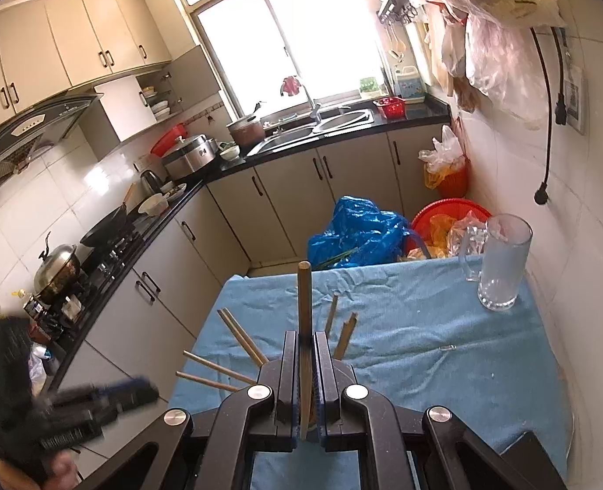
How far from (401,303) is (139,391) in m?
0.44

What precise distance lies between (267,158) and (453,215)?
100.0 centimetres

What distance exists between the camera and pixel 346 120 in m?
1.43

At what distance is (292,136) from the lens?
61.18 inches

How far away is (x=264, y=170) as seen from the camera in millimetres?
1468

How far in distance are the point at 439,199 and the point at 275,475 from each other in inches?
57.56

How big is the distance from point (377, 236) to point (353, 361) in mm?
409

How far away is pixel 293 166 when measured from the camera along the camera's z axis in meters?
1.43

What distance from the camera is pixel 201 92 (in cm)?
169.0

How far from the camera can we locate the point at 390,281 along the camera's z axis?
517 mm

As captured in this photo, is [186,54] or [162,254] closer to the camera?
[162,254]

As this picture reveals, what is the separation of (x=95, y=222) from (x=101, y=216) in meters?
0.06

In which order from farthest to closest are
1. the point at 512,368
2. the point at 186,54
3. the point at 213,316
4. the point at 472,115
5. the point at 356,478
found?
the point at 186,54
the point at 472,115
the point at 213,316
the point at 512,368
the point at 356,478

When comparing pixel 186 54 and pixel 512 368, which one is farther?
pixel 186 54

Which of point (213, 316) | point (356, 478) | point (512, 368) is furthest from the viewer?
point (213, 316)

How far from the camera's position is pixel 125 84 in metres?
1.22

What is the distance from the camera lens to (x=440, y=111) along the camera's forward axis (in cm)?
112.2

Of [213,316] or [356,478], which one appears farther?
[213,316]

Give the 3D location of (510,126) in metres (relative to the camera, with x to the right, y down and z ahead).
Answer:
(0.555, -0.334, 0.504)

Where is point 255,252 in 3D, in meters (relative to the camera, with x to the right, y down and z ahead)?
(-0.324, 0.051, 1.900)

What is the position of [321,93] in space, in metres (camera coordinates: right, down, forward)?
(0.138, -1.076, 1.684)

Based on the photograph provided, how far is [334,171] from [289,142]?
31.5cm

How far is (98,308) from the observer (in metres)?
0.82
